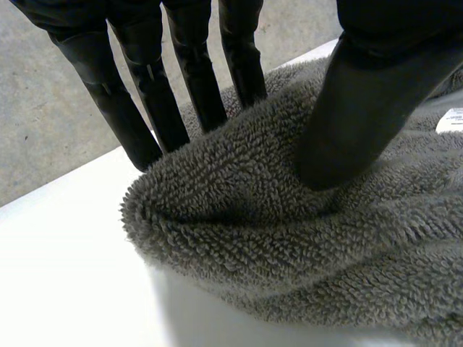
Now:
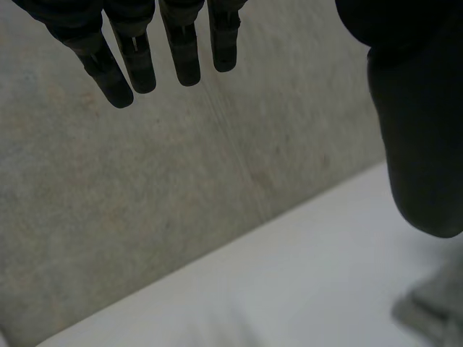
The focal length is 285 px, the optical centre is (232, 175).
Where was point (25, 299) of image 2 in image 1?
out of view
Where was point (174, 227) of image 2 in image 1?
[35, 140]
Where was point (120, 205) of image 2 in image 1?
out of view
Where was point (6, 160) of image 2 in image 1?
out of view
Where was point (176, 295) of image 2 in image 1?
[33, 206]
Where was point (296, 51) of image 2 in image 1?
out of view
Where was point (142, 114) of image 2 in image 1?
out of view
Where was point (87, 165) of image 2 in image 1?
out of view
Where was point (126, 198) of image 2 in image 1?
out of view
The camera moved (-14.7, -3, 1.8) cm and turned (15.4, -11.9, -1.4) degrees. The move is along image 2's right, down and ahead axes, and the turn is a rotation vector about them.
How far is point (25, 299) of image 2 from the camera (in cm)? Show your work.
Match in image 1: out of view, so can't triangulate
Estimated depth: about 54.9 cm
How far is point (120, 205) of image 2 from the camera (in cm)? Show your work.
Match in image 1: out of view, so can't triangulate
Estimated depth: about 59.5 cm
